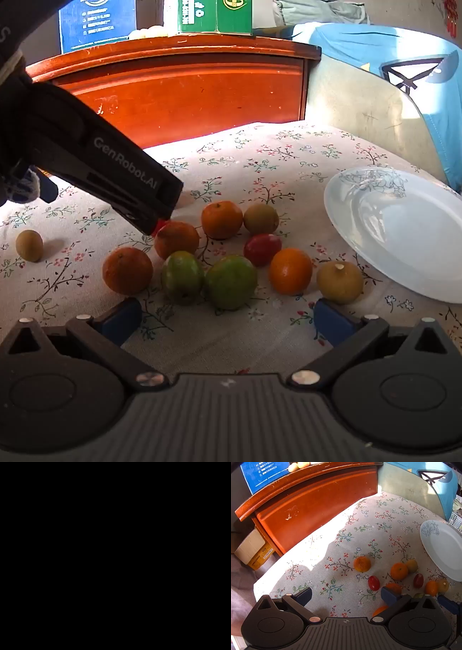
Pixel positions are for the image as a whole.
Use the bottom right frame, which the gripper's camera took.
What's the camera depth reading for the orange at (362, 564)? About 18.3 centimetres
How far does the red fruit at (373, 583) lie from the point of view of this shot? About 17.2 centimetres
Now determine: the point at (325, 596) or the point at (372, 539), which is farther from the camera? The point at (372, 539)
